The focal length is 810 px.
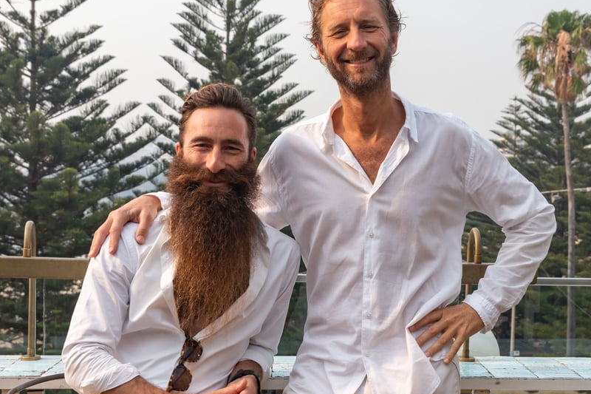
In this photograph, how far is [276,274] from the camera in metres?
1.83

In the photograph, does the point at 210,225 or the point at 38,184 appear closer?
the point at 210,225

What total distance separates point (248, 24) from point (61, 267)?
81.9ft

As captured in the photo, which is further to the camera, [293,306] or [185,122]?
[293,306]

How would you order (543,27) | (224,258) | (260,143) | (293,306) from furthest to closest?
(543,27) > (260,143) > (293,306) > (224,258)

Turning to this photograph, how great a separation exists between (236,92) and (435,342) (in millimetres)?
722

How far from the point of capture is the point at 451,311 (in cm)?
182

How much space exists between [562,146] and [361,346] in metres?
30.1

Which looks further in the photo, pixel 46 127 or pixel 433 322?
pixel 46 127

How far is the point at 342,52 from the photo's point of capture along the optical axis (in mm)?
1824

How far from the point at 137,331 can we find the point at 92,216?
23797mm

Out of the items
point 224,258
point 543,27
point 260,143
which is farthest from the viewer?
point 543,27

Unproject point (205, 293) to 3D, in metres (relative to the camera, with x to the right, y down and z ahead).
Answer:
(-0.19, 0.21, 1.73)

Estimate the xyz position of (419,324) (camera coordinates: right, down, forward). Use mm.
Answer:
(275, 284, 1788)

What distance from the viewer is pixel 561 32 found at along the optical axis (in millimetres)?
33172

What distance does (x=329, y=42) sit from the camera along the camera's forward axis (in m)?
1.85

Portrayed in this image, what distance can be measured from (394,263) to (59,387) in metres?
0.96

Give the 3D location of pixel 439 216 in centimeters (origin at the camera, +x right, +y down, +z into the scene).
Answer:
(34, 5, 187)

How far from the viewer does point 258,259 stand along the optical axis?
5.98 ft

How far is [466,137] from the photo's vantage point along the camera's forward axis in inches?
74.0

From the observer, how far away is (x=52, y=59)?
25.2 metres

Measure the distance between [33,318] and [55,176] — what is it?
23.7 m

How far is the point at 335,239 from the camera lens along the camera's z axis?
184 centimetres
